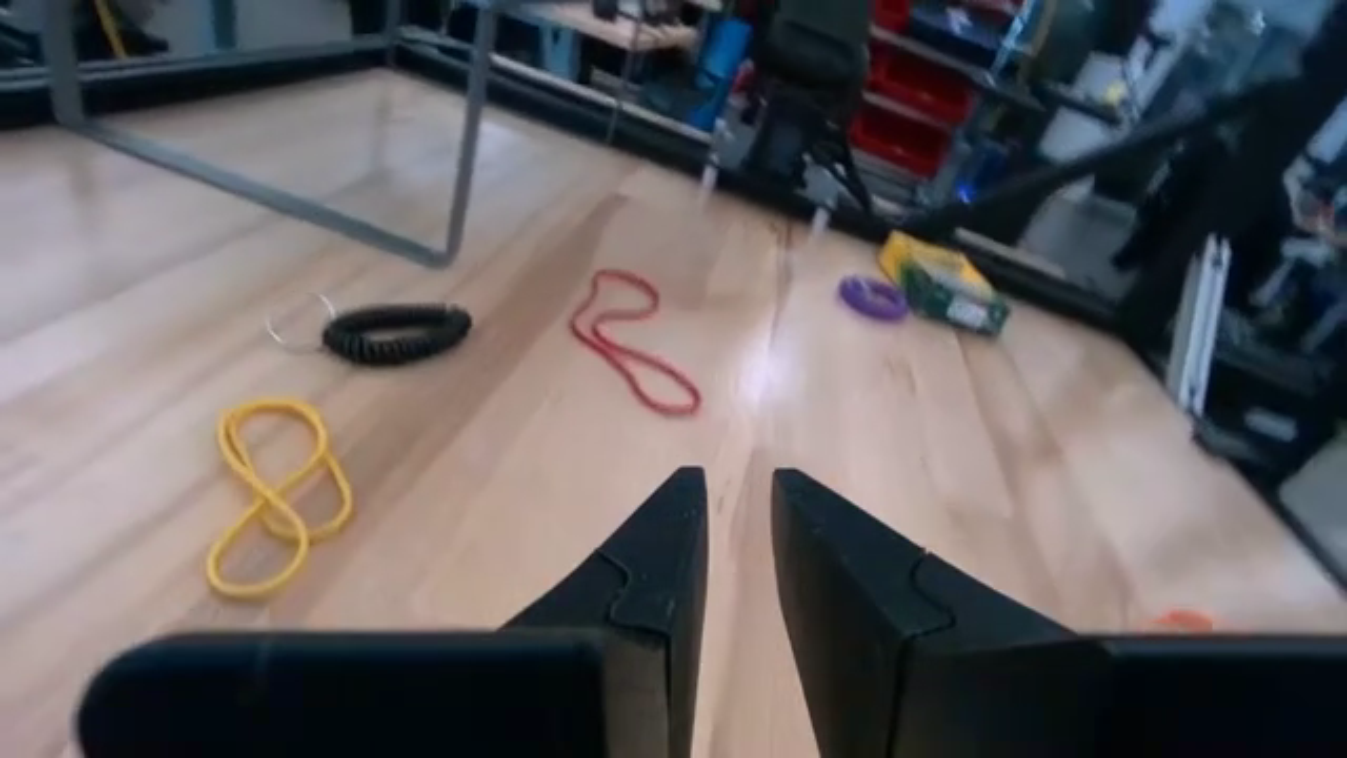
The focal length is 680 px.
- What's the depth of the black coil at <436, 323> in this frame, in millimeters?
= 299
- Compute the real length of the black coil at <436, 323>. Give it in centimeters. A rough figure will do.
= 6
